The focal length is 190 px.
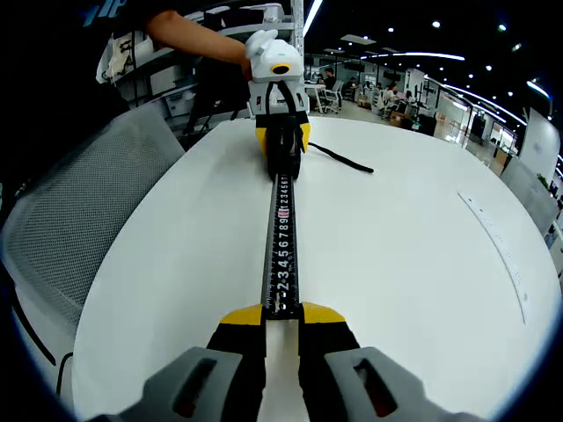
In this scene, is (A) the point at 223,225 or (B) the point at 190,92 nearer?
(A) the point at 223,225

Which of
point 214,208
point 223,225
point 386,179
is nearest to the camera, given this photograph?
point 223,225

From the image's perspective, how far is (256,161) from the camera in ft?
1.032

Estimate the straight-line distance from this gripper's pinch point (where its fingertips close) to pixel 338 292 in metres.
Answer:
0.044

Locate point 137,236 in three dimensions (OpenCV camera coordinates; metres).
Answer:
(-0.192, 0.025, 0.187)

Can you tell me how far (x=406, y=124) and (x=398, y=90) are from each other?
1.830m

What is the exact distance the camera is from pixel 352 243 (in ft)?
0.586

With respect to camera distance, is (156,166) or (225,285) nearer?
(225,285)

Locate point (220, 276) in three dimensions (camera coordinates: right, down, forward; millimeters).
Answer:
(-57, 53, 153)

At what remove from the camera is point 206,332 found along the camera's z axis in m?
0.115

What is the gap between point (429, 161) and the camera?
0.353 meters

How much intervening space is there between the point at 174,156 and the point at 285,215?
32.7 centimetres

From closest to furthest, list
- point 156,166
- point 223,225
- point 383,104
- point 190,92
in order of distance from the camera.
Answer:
point 223,225 → point 156,166 → point 190,92 → point 383,104

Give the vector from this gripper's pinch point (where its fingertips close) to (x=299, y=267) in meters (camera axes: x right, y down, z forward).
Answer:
(0.009, -0.017, 0.035)

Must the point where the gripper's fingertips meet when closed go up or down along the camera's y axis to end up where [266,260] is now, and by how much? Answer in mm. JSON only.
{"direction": "up", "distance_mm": 23}

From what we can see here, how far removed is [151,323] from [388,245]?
0.244 meters

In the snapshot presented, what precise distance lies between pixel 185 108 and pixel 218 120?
450 millimetres

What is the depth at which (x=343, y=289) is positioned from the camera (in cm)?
14.3

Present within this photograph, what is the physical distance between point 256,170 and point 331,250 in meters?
0.183

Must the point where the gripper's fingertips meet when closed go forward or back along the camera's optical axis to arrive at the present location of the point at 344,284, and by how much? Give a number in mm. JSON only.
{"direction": "forward", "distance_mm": 21}

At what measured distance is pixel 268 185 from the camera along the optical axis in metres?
0.255

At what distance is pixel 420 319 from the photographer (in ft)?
0.365

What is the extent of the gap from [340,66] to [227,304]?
20.550 feet

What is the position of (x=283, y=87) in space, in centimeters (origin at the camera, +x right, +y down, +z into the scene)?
(-0.1, -20.6, 24.4)

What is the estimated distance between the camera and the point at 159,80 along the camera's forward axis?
1114 millimetres

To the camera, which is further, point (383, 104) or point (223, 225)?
point (383, 104)

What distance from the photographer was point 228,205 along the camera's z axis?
0.742ft
